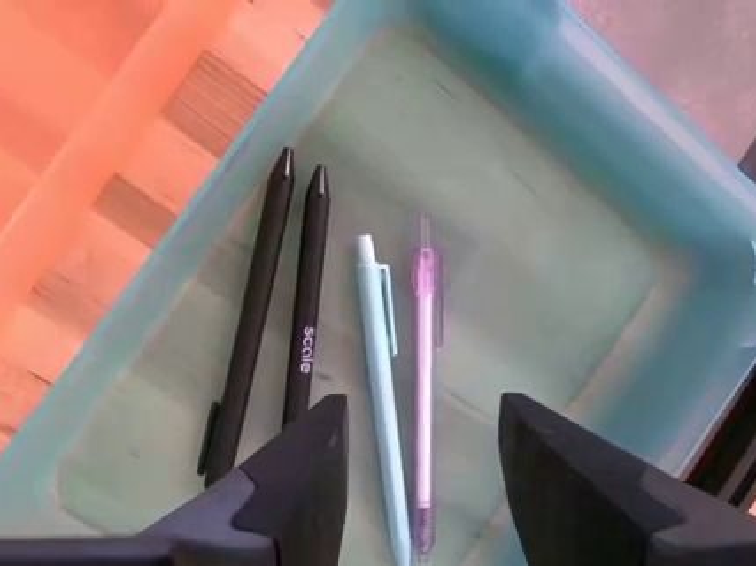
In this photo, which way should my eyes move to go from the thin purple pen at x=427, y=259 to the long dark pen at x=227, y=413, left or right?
Left

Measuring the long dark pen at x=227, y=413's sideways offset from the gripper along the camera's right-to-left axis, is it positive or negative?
Positive

